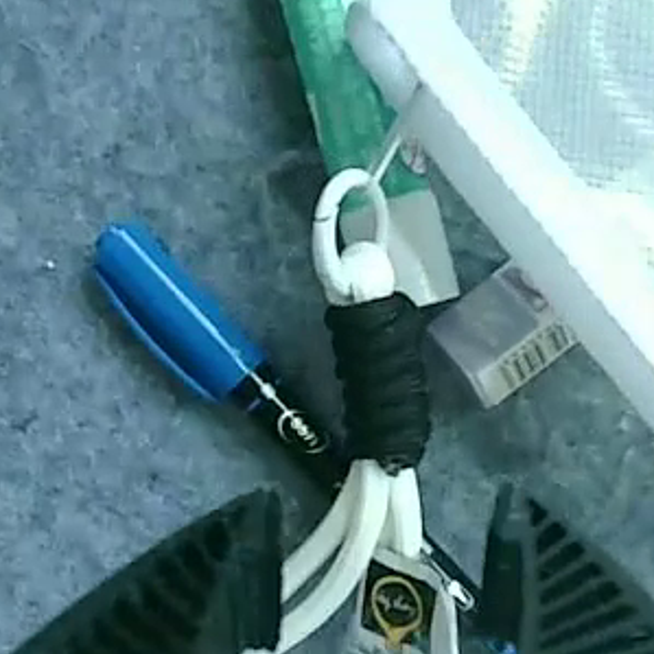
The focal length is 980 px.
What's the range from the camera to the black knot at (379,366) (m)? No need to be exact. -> Close to 0.18 meters.
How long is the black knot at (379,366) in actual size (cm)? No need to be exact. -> I make the black knot at (379,366) about 3 centimeters.
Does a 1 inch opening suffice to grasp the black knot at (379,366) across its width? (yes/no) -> Yes.
